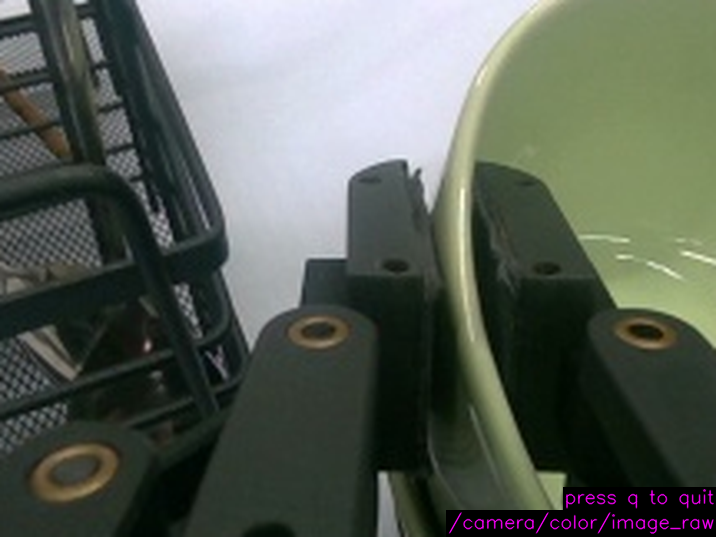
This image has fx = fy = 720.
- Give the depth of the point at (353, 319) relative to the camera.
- 77 mm
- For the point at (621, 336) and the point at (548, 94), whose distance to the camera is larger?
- the point at (548, 94)
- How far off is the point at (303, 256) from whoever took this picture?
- 241 mm
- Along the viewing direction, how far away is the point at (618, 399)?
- 64 mm
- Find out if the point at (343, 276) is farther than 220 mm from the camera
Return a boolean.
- false
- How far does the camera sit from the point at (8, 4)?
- 313 mm
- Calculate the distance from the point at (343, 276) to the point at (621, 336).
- 35 mm
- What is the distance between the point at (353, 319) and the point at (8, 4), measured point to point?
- 305 mm
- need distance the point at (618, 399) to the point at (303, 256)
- 182 mm
